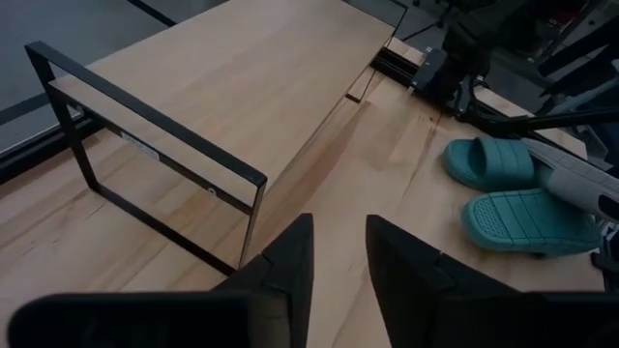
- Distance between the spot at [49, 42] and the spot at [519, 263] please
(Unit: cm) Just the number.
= 220
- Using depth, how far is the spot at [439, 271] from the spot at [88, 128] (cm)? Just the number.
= 47
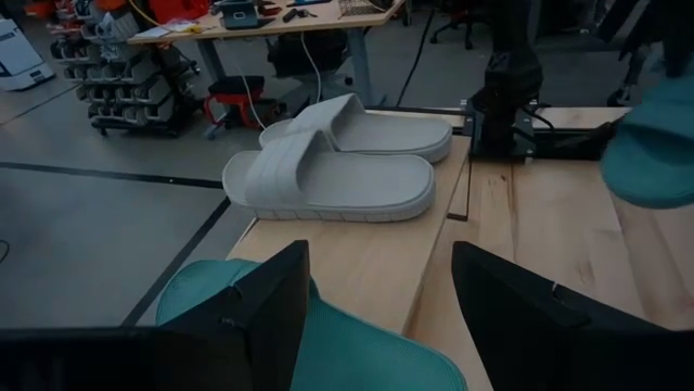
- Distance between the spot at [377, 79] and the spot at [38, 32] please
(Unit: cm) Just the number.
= 483
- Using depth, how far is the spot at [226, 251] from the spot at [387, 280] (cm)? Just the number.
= 161
